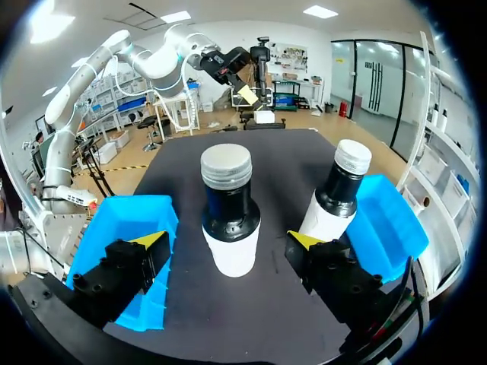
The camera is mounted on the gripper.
1. To guard the bottle located at (x=332, y=209) against a sideways collision with the cap located at (x=225, y=163), on which side of the bottle located at (x=332, y=209) should a bumper go, left or right?
left
2. To get the bottle located at (x=332, y=209) out of the picture by the shortest sideways route, do I slide it right or left?
right
